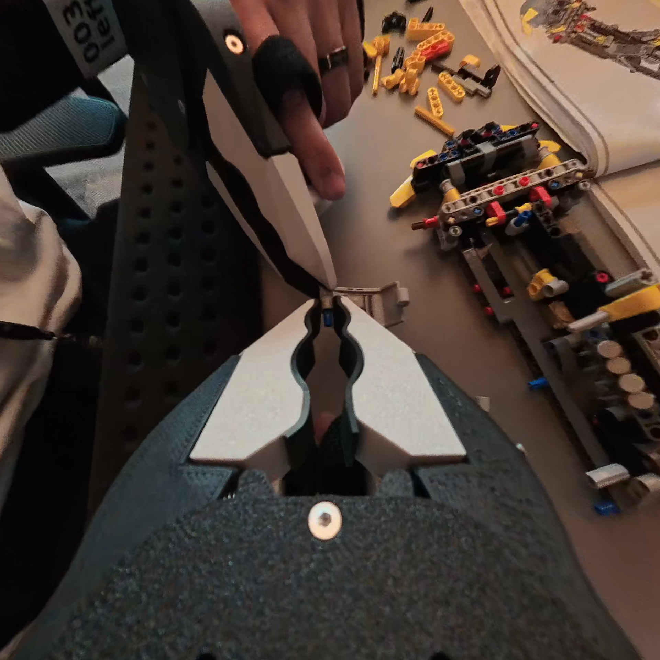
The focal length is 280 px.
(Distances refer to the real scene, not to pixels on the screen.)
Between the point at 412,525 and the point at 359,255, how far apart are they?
0.562ft

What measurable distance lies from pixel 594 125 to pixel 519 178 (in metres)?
0.076

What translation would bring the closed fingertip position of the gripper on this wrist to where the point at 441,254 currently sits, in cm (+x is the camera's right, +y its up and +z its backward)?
(7.8, 3.7, -3.8)

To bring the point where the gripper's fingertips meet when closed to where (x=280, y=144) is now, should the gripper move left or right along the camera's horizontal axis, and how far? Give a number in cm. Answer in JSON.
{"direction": "left", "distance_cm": 2.0}

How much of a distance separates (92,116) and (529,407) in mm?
483

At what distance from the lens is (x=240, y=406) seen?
7.6 centimetres

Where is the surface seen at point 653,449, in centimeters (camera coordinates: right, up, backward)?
(15.1, -5.6, -12.9)

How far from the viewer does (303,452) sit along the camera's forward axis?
0.075 metres

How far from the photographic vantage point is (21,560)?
0.218 m

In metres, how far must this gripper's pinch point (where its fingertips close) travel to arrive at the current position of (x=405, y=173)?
0.134

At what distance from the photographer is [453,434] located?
0.226ft

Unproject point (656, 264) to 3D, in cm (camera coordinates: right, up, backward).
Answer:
(20.0, 4.0, -16.9)

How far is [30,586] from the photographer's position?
0.227 metres

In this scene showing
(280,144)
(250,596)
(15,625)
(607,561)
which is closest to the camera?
(250,596)

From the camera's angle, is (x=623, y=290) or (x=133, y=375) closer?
(x=623, y=290)

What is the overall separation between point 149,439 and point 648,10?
0.446 metres

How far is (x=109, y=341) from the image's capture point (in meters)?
0.172

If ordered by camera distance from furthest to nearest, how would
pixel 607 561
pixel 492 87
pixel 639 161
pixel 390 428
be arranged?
pixel 492 87
pixel 639 161
pixel 607 561
pixel 390 428

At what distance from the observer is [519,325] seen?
163 millimetres

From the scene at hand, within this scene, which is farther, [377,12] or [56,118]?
[56,118]

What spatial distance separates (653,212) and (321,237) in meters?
0.220

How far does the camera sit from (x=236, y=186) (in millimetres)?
149

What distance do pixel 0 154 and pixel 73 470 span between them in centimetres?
33.0

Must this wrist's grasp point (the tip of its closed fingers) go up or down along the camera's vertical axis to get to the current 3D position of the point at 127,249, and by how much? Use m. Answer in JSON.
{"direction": "up", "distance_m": 0.040}

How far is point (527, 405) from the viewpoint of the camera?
15.9 centimetres

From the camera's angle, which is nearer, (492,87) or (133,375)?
(133,375)

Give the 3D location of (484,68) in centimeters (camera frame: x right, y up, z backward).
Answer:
(13.1, 22.1, -23.3)
